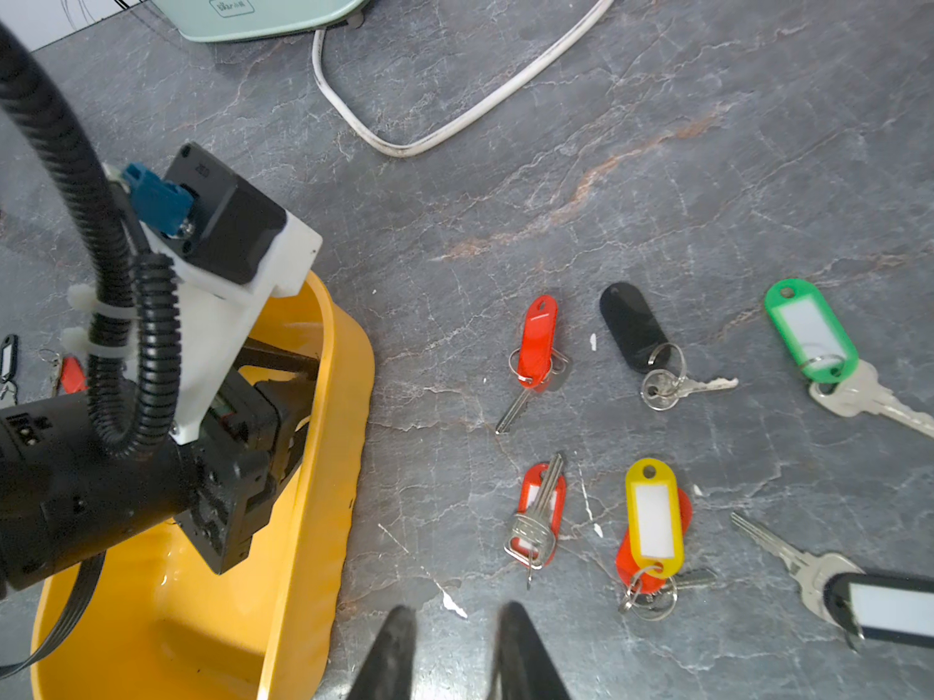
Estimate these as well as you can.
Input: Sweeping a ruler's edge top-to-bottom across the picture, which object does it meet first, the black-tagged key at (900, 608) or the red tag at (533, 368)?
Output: the red tag
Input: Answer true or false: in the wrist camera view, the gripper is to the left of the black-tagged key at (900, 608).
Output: true
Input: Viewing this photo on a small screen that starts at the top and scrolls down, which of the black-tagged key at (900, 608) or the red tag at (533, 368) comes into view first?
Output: the red tag
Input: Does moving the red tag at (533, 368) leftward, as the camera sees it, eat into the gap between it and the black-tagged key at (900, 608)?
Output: no
